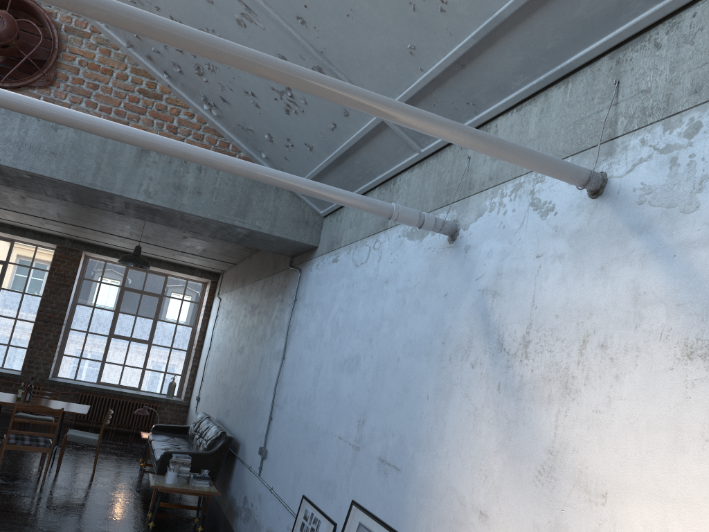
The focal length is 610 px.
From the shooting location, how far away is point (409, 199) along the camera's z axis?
4.78 metres

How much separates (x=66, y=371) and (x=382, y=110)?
45.5 feet

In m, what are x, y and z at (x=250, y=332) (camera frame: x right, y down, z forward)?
(-1.59, 1.03, 9.42)

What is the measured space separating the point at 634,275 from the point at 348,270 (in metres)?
3.52

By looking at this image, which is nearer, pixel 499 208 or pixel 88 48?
pixel 499 208

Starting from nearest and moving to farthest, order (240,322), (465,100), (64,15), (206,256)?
(465,100) < (64,15) < (240,322) < (206,256)

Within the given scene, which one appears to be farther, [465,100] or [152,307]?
[152,307]

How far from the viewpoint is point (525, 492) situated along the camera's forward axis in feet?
8.93

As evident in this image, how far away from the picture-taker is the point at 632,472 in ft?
7.27

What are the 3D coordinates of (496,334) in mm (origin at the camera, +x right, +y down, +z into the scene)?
(745, 363, 3231)

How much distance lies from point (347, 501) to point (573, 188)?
286 cm

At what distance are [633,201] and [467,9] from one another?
141 cm

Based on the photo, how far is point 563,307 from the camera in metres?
2.78

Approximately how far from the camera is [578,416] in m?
2.53

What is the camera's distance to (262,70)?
2.23m

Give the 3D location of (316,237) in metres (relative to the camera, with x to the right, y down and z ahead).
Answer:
(-0.43, -0.33, 6.95)

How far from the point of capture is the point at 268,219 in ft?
22.2

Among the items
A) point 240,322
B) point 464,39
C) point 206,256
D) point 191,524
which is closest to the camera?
point 464,39

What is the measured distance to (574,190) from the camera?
9.54 ft

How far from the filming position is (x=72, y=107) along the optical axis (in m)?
6.27

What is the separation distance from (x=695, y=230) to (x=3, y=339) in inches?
582

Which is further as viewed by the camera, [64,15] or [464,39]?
[64,15]

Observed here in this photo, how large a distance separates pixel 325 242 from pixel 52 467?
221 inches
